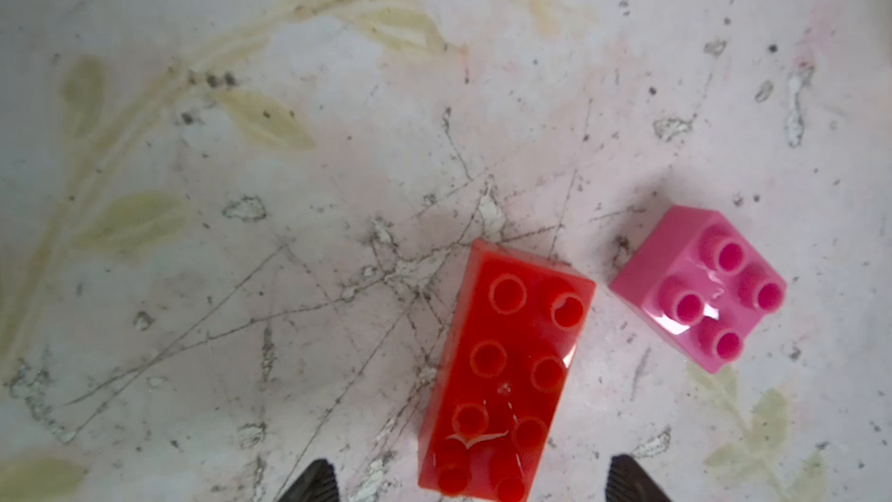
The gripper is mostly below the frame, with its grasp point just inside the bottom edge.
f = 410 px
- Which direction along each gripper axis, and how far, to get the fingertips on the pink brick?
A: left 6 cm; down 3 cm; forward 3 cm
B: right 6 cm; down 3 cm; forward 3 cm
C: left 6 cm; up 3 cm; forward 3 cm
D: right 6 cm; up 3 cm; forward 3 cm
- D: right 6 cm; up 3 cm; forward 3 cm
